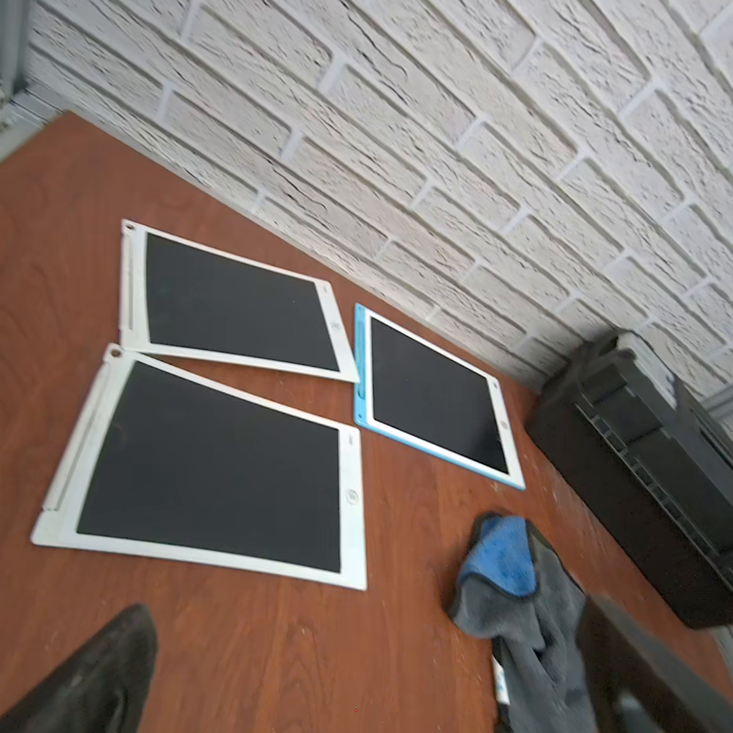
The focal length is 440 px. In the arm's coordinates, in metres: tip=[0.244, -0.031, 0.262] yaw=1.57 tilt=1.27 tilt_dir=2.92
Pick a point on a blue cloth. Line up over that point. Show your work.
Blue cloth: at (500, 559)
Spot straight below the gripper: (116, 726)
Offset right in the picture ≈ 0.313 m
Offset up in the picture ≈ 0.139 m
Picture right, in the arm's axes = (cos(yaw), sin(yaw)) = (cos(1.57), sin(1.57)) = (0.001, 1.000)
Picture up, in the arm's axes = (-sin(yaw), cos(yaw)) = (-1.000, 0.001)
Move = offset right · picture right + offset up · picture up = 0.313 · (0.001, 1.000) + 0.139 · (-1.000, 0.001) = (-0.139, 0.313) m
Goal = tip + move = (0.244, -0.031) + (-0.139, 0.313) = (0.105, 0.282) m
Length of the move = √((-0.139)² + 0.313²) = 0.342 m
Lined up to begin with (within 0.02 m)? 0.342 ≥ 0.02, so no
